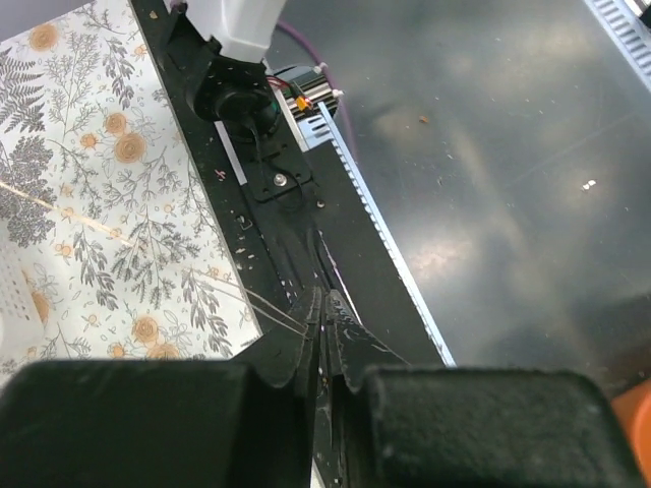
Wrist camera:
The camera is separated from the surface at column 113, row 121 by 0.491 m.
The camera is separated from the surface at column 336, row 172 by 0.449 m.
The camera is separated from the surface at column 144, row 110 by 0.491 m.
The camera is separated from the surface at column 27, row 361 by 0.436 m.
